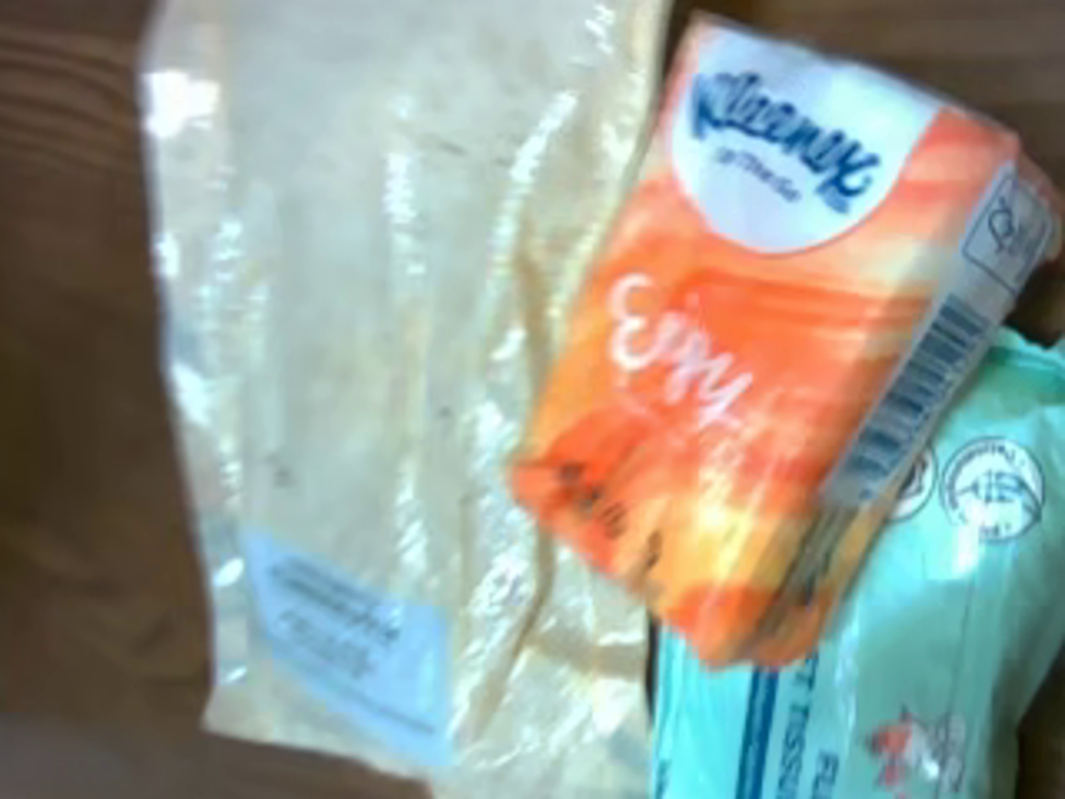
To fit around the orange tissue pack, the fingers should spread 2.1 in.
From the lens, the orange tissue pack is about 5.1 in away.
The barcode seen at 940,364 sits 5.3 in from the camera.
